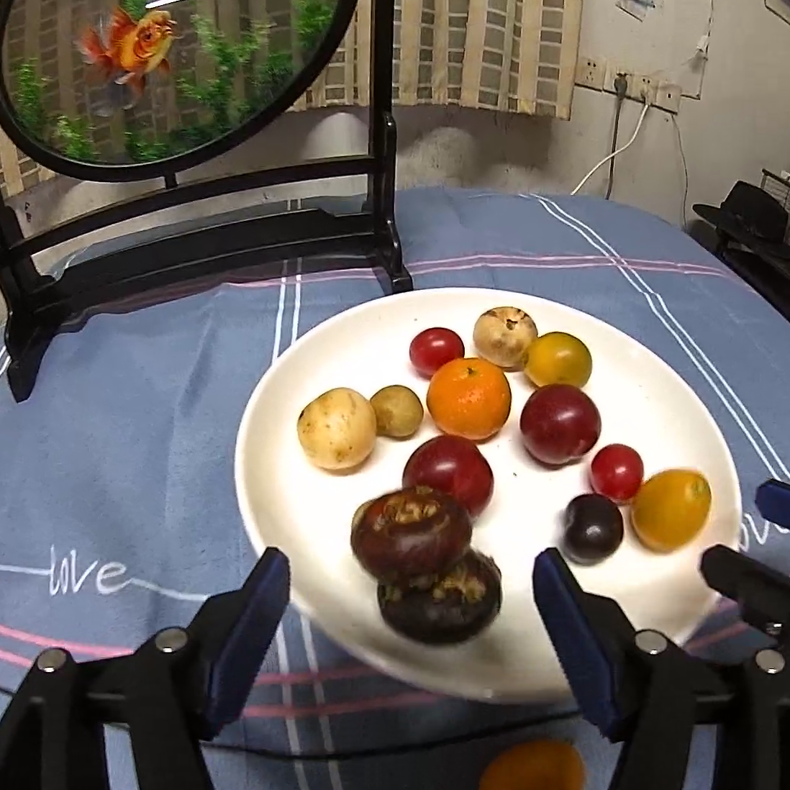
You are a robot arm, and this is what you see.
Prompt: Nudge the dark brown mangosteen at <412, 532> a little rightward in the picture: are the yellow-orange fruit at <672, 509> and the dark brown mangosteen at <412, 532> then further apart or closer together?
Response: closer together

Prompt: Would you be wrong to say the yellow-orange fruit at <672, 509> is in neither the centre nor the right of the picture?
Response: yes

